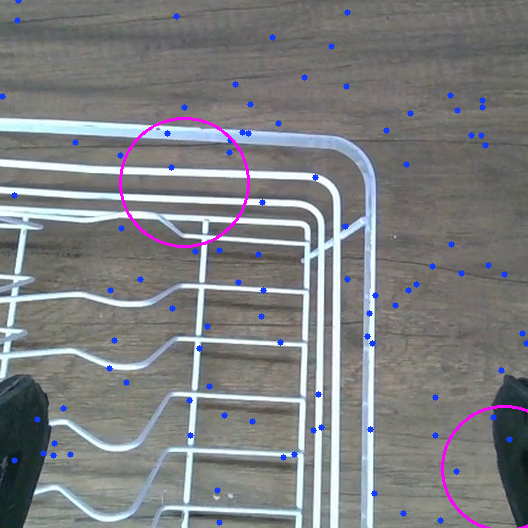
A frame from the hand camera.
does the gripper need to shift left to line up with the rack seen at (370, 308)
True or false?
false

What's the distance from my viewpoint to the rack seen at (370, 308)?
19.2cm

